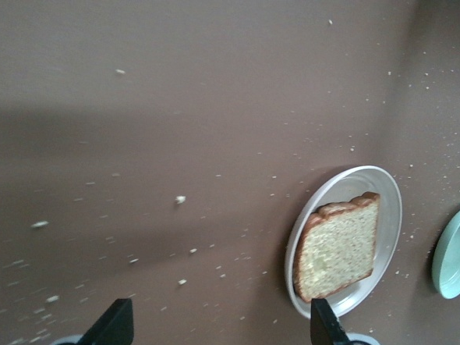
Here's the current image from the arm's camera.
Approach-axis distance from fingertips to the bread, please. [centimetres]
18.2
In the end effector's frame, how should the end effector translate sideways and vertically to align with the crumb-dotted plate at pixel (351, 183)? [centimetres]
14.0 right / 5.3 up
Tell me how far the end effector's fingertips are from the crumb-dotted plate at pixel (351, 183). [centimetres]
25.1
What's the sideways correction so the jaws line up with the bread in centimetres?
12.0 right
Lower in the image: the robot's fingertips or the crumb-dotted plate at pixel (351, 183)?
the robot's fingertips
